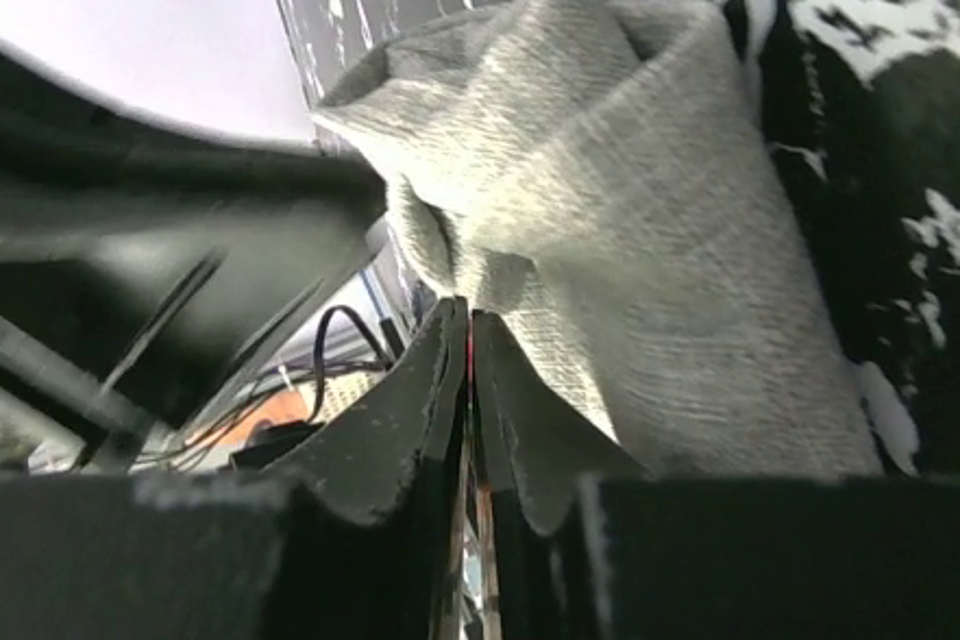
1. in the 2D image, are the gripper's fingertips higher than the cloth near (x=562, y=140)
No.
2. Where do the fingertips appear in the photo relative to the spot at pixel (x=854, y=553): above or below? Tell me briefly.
The fingertips appear above the spot at pixel (x=854, y=553) in the photo.
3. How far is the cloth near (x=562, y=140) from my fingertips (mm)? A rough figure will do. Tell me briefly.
Around 57 millimeters to the cloth.
